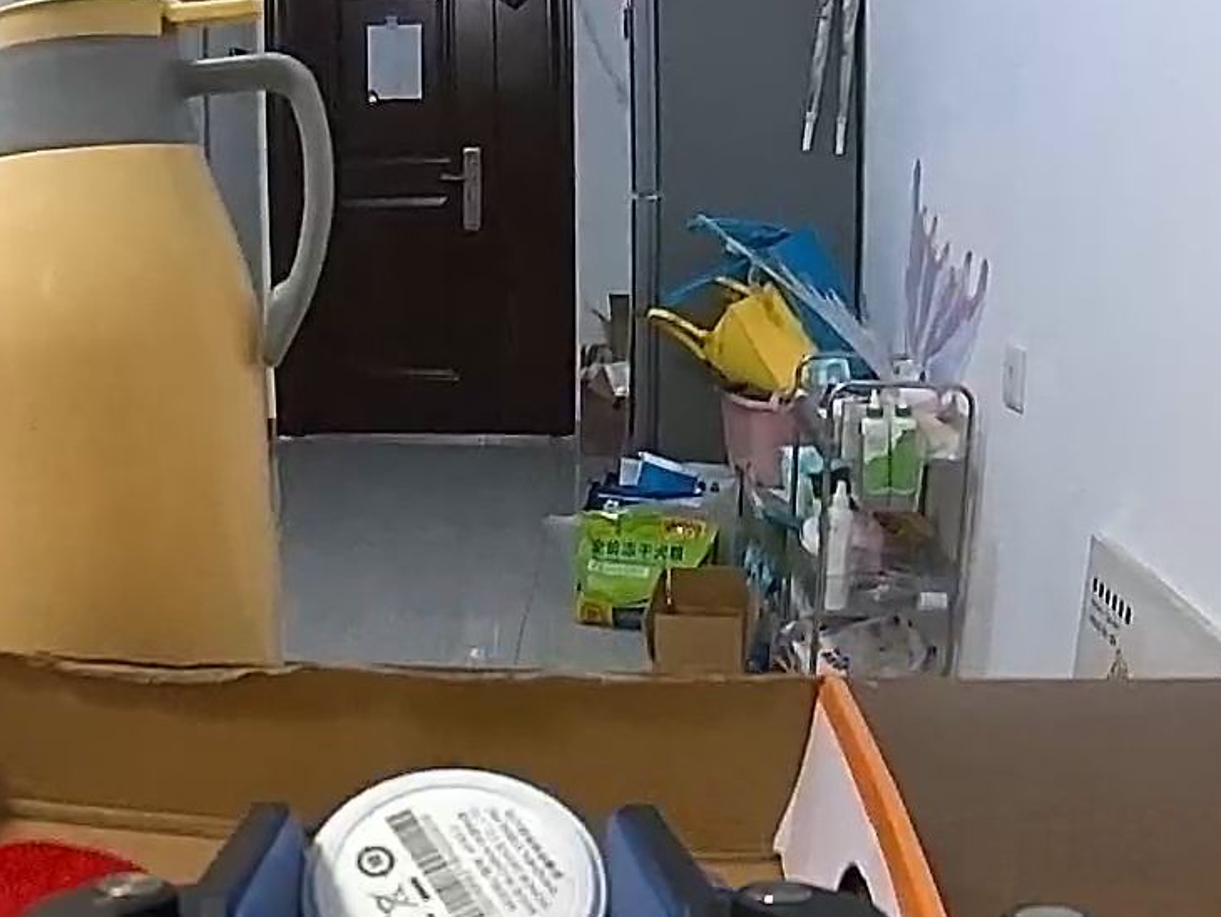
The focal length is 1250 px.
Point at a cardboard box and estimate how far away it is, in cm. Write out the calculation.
Position in the image: (698, 621)
Edges: (646, 619), (751, 619)
Size in pixels = 751 - 646 = 105 px
True size ≈ 18.7 cm
Distance = focal length × true size / size in pixels = 1250 × 18.7 / 105 = 222.6 cm
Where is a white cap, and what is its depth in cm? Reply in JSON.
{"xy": [455, 901], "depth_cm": 13.7}
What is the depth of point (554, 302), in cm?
464.9
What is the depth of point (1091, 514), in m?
1.427
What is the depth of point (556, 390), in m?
4.734
